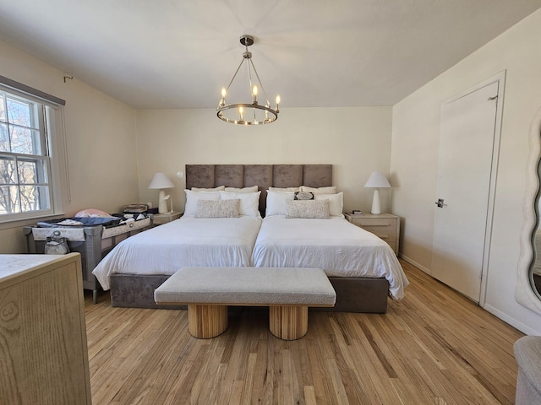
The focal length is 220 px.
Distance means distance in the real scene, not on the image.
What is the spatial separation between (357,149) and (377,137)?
0.38 metres

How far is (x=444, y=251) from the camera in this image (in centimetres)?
248

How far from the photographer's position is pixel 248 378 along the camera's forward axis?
1288 millimetres

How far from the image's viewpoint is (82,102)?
273 cm

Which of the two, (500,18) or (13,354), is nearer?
(13,354)

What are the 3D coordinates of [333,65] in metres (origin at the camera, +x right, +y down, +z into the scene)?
(0.67, -1.46, 2.31)

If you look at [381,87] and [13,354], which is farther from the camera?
[381,87]

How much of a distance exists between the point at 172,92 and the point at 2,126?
1716mm

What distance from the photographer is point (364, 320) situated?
183cm

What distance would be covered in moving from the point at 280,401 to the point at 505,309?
80.6 inches

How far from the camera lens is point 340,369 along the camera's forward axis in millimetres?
1355

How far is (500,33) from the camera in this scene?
1.84 m

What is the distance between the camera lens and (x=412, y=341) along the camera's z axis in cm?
159

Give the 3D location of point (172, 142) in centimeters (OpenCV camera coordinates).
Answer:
(-168, -104, 372)

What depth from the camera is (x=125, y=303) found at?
78.1 inches

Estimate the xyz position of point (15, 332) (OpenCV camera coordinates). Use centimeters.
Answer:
(-75, 38, 64)

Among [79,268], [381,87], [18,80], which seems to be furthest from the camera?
[381,87]

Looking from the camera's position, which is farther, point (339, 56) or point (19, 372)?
point (339, 56)

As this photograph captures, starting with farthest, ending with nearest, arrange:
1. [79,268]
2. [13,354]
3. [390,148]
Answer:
[390,148], [79,268], [13,354]

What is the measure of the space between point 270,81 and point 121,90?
81.2 inches

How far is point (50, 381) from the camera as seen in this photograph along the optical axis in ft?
2.41

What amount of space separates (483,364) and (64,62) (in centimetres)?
444

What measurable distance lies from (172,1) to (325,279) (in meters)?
2.28
